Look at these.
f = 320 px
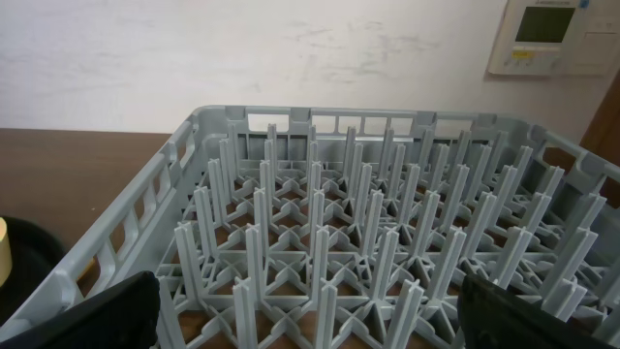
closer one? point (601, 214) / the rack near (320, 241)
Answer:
rack near (320, 241)
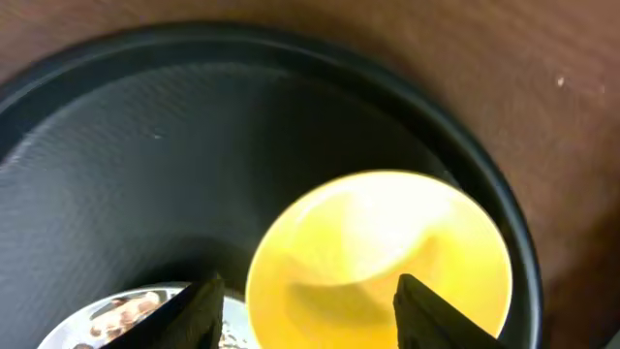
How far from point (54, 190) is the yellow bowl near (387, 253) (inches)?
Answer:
7.7
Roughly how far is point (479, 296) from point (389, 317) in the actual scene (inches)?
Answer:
2.1
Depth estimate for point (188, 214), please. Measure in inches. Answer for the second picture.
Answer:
7.3
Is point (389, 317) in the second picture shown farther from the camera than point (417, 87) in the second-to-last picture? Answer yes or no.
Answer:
no
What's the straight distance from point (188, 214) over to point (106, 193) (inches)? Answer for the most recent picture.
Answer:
1.9
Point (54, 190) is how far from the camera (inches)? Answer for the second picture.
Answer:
7.1
